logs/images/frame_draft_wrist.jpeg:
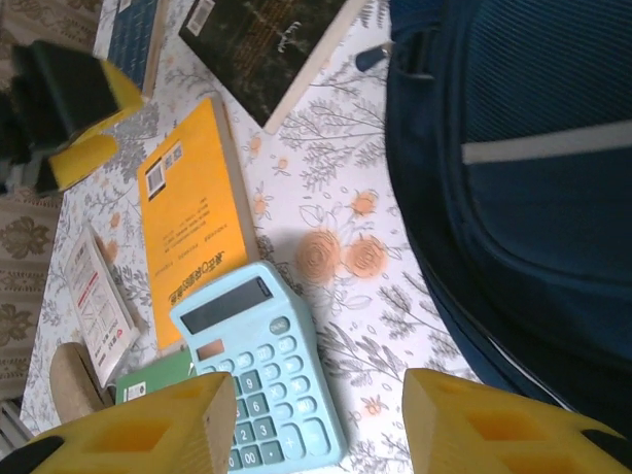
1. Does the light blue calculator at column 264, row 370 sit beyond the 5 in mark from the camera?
yes
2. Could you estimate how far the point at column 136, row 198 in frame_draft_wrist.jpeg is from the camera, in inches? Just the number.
18.8
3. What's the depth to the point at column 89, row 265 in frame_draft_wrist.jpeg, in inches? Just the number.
19.8
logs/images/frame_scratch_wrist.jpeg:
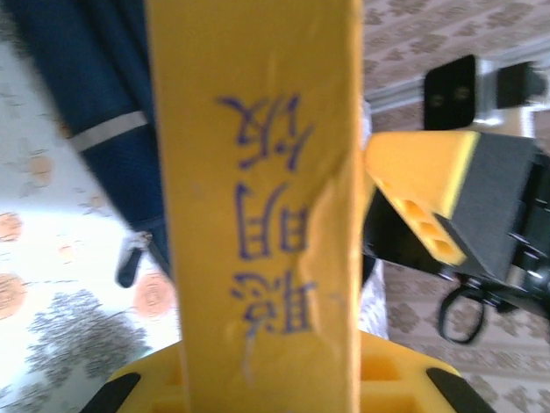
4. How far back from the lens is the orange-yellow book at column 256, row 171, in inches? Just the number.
1.9
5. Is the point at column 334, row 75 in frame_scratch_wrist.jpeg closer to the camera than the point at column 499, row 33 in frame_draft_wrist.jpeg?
yes
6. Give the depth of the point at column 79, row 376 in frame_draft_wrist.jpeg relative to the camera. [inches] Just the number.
17.4
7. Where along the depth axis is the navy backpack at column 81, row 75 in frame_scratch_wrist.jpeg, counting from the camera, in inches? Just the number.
8.4
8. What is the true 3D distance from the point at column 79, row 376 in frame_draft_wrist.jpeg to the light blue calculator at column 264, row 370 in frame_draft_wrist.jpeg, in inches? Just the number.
11.0
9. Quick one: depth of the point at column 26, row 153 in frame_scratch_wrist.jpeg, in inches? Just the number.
8.5
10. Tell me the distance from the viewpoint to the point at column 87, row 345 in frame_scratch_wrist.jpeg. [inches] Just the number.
9.1
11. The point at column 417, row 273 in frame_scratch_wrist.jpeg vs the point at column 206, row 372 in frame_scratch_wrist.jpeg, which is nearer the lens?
point at column 206, row 372 in frame_scratch_wrist.jpeg
